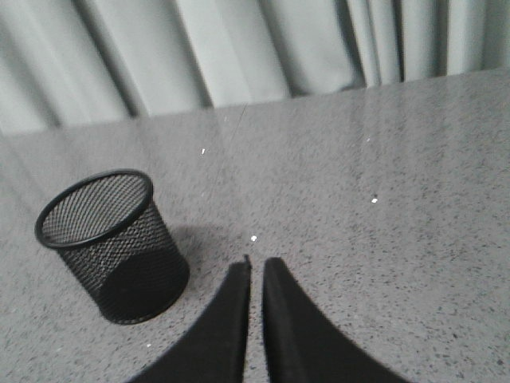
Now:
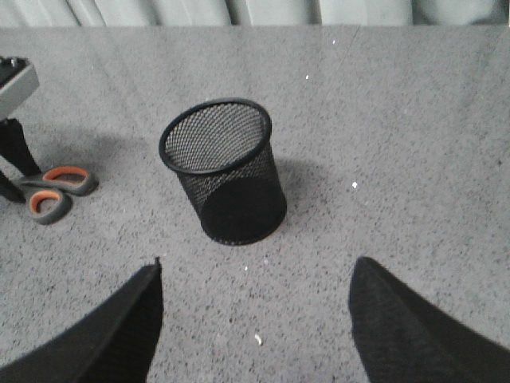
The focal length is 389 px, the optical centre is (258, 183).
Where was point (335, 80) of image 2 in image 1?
[228, 150]
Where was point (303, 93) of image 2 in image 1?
[200, 165]
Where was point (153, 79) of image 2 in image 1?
[50, 175]
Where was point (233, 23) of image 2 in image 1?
[131, 117]
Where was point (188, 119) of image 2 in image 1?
[70, 197]
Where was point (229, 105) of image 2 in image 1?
[112, 178]
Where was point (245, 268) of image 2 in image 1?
[148, 345]
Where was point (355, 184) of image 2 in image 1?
[253, 237]
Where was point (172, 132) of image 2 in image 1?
[52, 211]
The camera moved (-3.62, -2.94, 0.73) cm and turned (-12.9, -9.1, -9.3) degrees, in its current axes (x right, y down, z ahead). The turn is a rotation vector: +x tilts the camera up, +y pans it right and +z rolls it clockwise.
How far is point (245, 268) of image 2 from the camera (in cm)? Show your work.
Same point in image 1: (148, 345)
Lens distortion: small
Without the rotation = (148, 345) rotated by (12.9, 9.1, 9.3) degrees = (201, 233)
Parallax in x = 201 − 245 = -44 px
Pixels from centre = 201 − 258 = -57 px
Depth = (focal length × move right − pixels from centre × move ahead) / parallax = (389 × (-3.62) − (-57) × 0.73) / (-44) = (-1408.18 − (-41.61)) / (-44) = -1366.57 / (-44) = 31.1 cm
